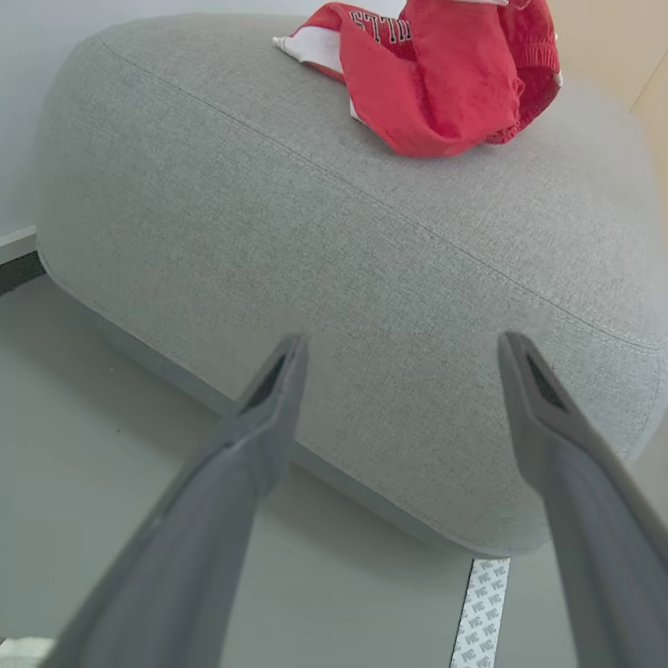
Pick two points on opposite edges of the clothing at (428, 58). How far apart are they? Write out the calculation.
Physical size ≈ 19.1 cm
Edge pixels: (316, 67), (555, 48)
Size in the image = √((555 - 316)² + (67 - 48)²) = 240 px
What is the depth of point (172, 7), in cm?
54.3
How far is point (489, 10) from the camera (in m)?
0.339
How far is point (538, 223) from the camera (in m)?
0.348
